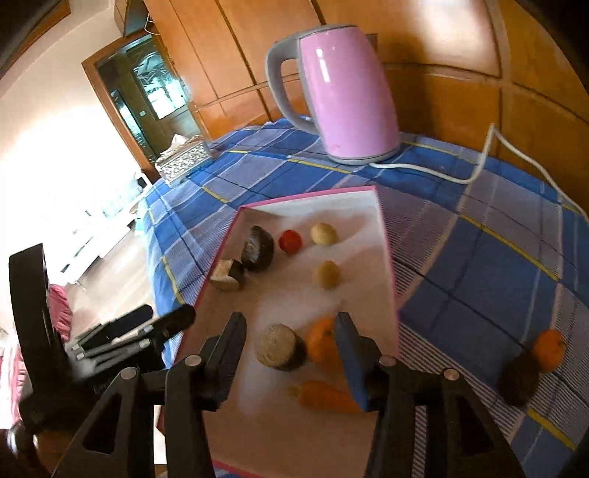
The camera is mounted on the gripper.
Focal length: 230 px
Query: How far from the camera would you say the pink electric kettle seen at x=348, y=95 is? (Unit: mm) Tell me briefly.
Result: 262 millimetres or so.
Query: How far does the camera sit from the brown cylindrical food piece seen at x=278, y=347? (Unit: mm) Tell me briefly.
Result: Maybe 161 millimetres.
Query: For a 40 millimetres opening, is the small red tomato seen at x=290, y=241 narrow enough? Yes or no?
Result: yes
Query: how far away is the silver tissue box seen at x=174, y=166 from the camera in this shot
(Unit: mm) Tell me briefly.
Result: 580 millimetres from the camera.
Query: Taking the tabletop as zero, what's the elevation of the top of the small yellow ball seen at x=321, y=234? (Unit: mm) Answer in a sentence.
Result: Its top is 25 millimetres up.
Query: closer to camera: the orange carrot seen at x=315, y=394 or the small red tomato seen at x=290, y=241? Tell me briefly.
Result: Looks like the orange carrot.
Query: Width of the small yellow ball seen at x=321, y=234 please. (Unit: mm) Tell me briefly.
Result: Just about 29 millimetres.
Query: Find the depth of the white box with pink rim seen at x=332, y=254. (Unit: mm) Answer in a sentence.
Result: It's roughly 238 millimetres from the lens.
